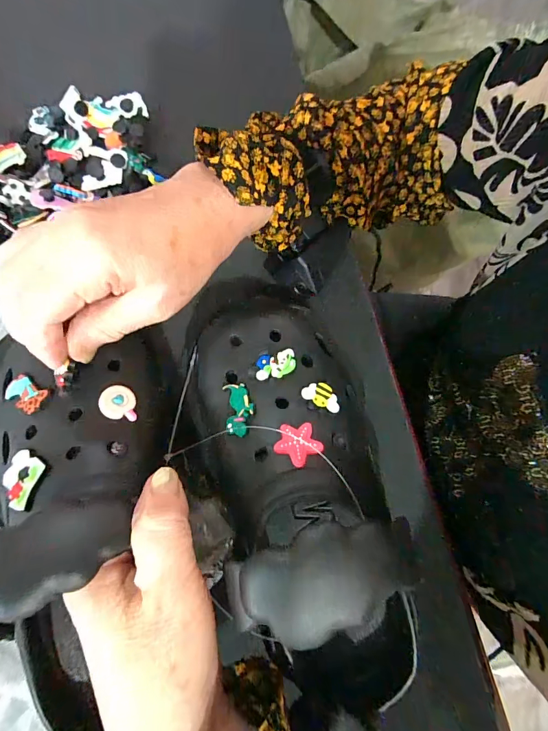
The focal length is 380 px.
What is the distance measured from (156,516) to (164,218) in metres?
0.136

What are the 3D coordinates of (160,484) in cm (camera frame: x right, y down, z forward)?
(-5.2, 5.5, 17.5)

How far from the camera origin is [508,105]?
0.748ft

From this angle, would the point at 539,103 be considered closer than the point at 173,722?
No

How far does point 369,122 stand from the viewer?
10.32 inches

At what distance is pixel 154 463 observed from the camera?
205 millimetres

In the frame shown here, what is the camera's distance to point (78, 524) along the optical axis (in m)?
0.166

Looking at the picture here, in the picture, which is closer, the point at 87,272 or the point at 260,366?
the point at 87,272

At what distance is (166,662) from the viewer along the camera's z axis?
14.3 centimetres

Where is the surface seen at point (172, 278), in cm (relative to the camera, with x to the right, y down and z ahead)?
(-5.1, -4.3, 18.9)

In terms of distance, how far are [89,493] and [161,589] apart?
58mm

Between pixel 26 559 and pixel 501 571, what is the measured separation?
0.860 feet

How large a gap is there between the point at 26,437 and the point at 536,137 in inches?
13.10

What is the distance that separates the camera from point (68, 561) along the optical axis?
15.4 cm

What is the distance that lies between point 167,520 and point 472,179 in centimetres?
28.4

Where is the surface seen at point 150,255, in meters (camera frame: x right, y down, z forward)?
(-0.058, -0.051, 0.178)

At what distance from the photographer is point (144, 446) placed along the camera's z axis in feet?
0.677

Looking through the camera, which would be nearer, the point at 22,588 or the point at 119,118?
the point at 22,588

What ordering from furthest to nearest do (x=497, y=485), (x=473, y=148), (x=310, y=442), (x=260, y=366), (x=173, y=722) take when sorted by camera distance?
(x=497, y=485)
(x=473, y=148)
(x=260, y=366)
(x=310, y=442)
(x=173, y=722)

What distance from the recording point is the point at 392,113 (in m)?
0.272

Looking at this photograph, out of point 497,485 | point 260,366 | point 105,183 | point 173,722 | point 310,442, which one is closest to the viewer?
point 173,722

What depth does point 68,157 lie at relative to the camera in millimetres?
321

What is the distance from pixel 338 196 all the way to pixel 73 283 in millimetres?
180
